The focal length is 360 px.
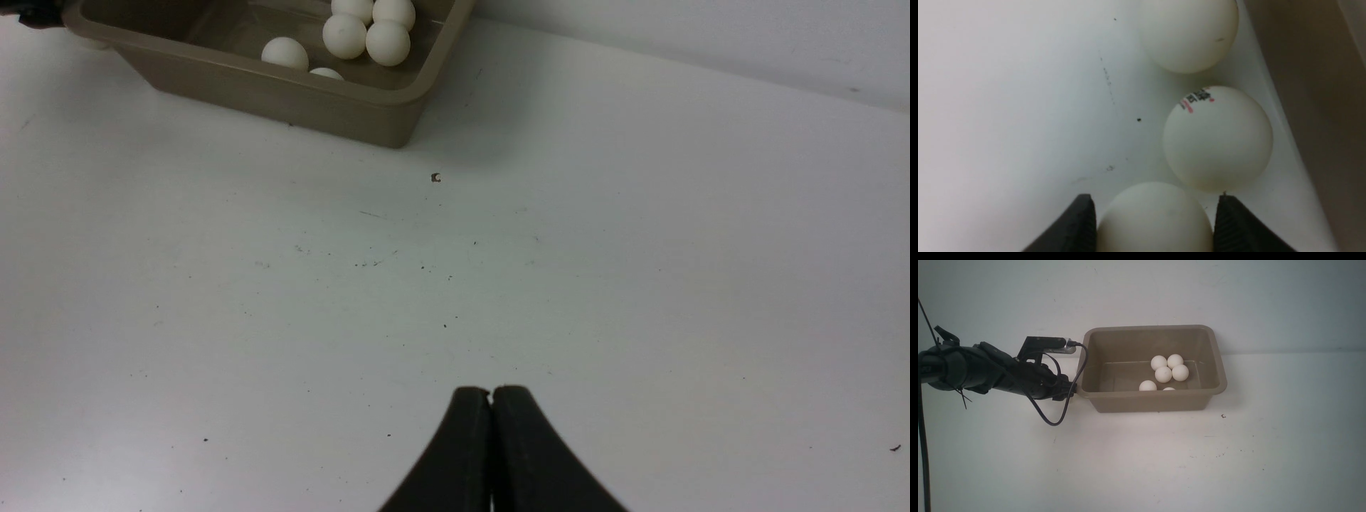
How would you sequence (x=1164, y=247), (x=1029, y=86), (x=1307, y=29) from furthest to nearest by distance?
(x=1029, y=86)
(x=1307, y=29)
(x=1164, y=247)

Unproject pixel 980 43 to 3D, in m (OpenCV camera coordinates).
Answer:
(-0.067, -0.034, 0.151)

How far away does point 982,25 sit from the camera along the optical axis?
0.504ft

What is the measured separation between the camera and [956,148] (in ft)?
0.451

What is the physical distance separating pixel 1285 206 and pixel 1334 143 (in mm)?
37

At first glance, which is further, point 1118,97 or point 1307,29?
point 1118,97

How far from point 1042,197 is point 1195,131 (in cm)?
6.4

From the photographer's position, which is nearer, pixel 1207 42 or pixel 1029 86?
pixel 1207 42

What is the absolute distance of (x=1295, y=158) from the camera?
0.157m

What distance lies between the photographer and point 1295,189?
0.153 meters

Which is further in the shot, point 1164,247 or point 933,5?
point 933,5

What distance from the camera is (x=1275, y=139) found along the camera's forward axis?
159 mm

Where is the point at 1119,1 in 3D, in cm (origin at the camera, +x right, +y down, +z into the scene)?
(-1.0, -5.7, 16.7)

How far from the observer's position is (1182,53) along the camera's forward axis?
12.7 centimetres

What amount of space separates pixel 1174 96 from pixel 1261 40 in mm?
48

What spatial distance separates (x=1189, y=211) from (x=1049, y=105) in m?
0.073

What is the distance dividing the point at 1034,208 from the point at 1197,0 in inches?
3.74

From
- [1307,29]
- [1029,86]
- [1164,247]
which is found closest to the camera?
[1164,247]

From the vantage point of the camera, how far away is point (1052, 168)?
141 millimetres

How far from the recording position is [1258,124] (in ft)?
0.393

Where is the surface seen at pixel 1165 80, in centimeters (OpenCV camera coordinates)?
(1.0, -2.0, 15.9)

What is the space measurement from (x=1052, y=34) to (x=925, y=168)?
0.238 feet

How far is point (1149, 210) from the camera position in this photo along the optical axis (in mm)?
108
